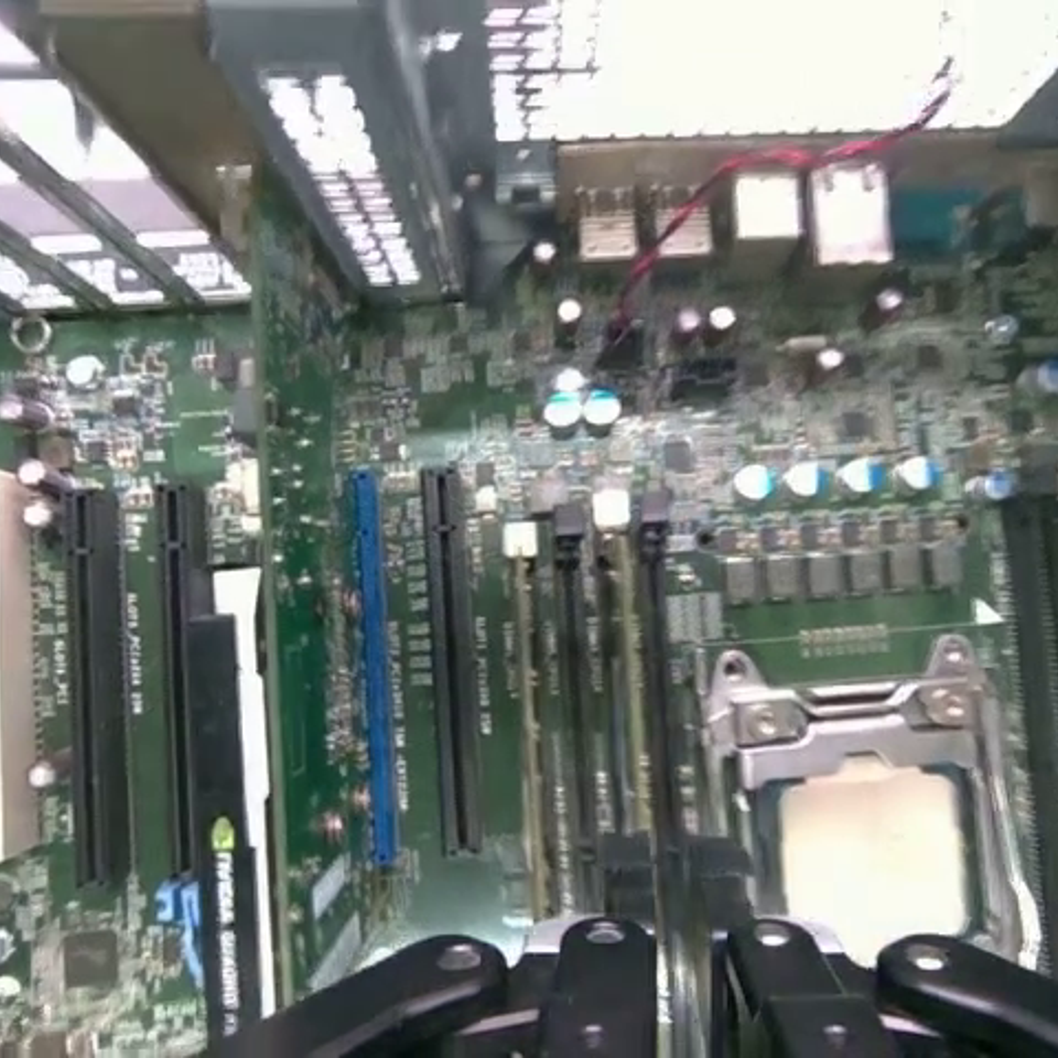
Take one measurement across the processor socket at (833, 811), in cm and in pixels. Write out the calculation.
Physical span ≈ 6.9 cm
Edge pixels: (731, 819), (1008, 800)
Span in the image = √((1008 - 731)² + (819 - 800)²) = 278 px
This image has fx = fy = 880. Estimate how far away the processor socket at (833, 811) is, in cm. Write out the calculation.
Depth = focal length × physical span / span in the image = 880 × 6.9 / 278 = 21.8 cm
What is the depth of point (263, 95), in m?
0.127
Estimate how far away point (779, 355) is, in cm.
22.2
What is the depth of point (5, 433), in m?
0.207
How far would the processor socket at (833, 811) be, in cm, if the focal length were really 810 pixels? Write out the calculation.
Depth = focal length × physical span / span in the image = 810 × 6.9 / 278 = 20.1 cm
